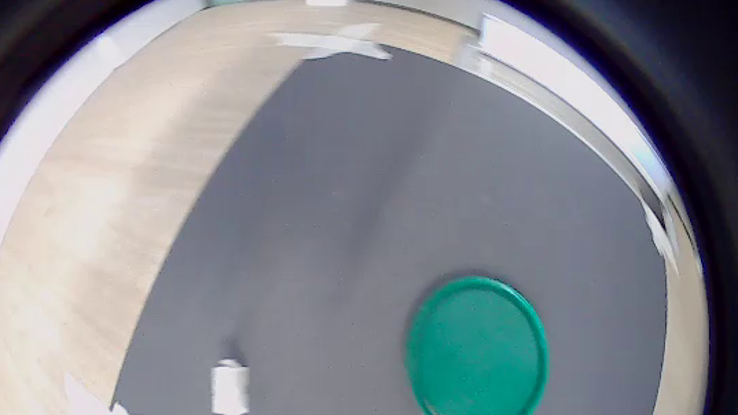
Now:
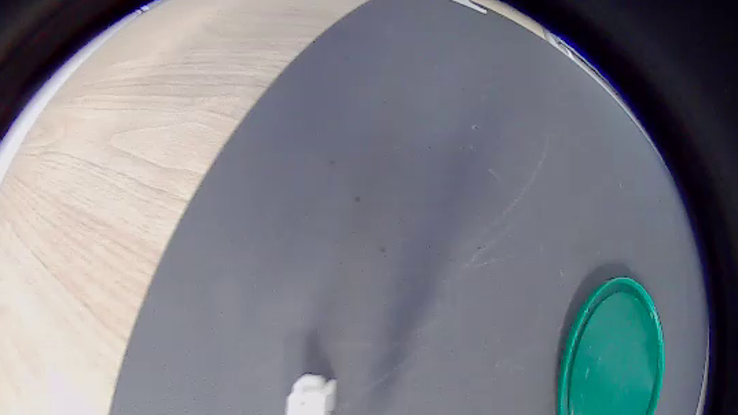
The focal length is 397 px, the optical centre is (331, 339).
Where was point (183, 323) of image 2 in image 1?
[160, 337]
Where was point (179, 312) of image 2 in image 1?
[158, 331]
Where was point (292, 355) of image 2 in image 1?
[223, 353]
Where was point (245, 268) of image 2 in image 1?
[196, 302]
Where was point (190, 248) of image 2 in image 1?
[164, 291]
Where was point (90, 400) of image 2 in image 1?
[97, 393]
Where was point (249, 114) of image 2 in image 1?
[198, 200]
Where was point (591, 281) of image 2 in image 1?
[440, 287]
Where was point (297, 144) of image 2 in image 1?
[226, 222]
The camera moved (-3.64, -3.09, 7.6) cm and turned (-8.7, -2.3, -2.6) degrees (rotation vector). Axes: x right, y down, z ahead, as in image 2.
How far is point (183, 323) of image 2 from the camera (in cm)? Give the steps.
Match in image 1: (160, 337)
Lens distortion: too large to triangulate
Depth ≈ 13.2 cm
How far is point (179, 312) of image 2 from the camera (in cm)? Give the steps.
Match in image 1: (158, 331)
Lens distortion: too large to triangulate
Depth ≈ 13.2 cm
